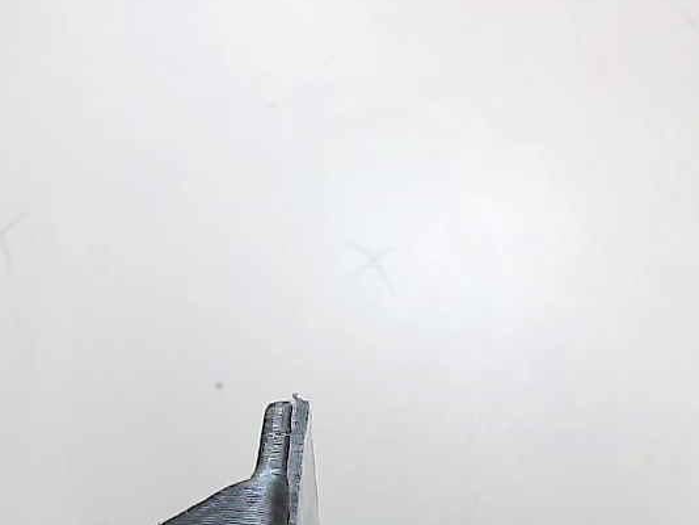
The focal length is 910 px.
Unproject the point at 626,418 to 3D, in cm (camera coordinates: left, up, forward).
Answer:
(-7.2, -4.1, 22.7)

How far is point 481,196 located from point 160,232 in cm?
8.9

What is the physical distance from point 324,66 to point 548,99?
6.9 cm

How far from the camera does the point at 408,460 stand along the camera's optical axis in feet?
0.72

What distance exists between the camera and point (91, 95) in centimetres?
25.8

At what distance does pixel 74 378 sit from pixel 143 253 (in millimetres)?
39

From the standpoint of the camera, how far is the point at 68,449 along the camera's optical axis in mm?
214

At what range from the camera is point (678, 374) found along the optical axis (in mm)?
232

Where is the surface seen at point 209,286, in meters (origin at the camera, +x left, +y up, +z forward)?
(0.037, -0.006, 0.235)

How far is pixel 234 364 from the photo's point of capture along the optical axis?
0.744 feet

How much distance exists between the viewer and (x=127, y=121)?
25.5 centimetres

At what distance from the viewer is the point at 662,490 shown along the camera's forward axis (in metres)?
0.22

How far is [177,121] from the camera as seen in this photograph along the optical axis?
0.26m

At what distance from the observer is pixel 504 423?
22.5 centimetres

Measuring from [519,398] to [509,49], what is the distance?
0.368ft

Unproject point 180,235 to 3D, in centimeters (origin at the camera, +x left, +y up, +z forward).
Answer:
(4.6, 0.7, 24.0)

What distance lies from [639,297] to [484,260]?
4.5 cm

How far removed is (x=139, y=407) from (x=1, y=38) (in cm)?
13.4
